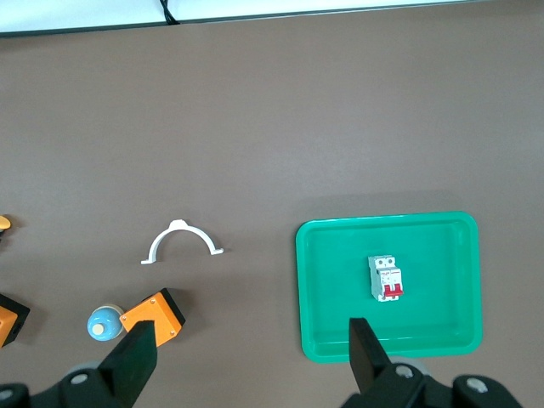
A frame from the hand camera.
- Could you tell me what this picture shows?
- A robot gripper's dark fingers reach over a grey-brown surface holding a green tray with a small white and red device in it, a white curved piece, and some orange-and-black and blue objects.
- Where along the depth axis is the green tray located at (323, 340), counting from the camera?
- 623 millimetres, roughly.
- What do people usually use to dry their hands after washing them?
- A towel
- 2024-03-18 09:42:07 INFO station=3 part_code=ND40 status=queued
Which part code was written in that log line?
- The part code in the log line is ND40.
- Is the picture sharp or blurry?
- Fairly sharp
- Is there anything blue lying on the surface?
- Yes, a small round object
